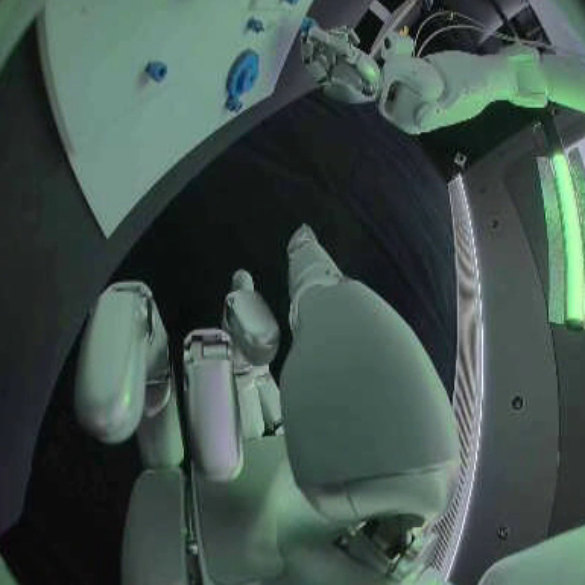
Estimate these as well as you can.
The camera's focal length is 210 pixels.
Operator: What distance is the surface at (473, 265) from the camera at, in m? Tell me briefly.
Robot: 1.46 meters.
Operator: Determine the distance from the surface at (455, 183) to the surface at (473, 265). In m, please. Tell me briefly.
Robot: Estimated: 1.19 meters.
Operator: How far does the camera sit from the surface at (407, 186), in m? Tell me briefly.
Robot: I'd say 1.36 meters.
